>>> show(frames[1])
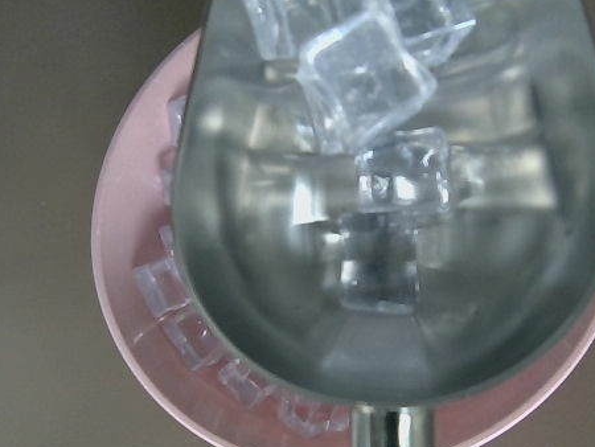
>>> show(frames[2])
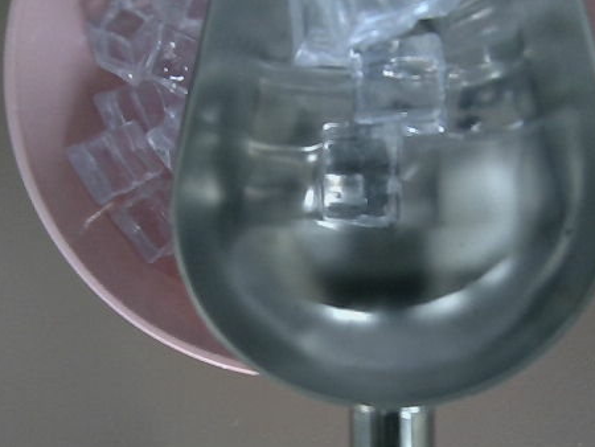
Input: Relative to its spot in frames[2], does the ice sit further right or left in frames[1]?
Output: right
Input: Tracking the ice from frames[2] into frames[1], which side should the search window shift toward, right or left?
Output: right
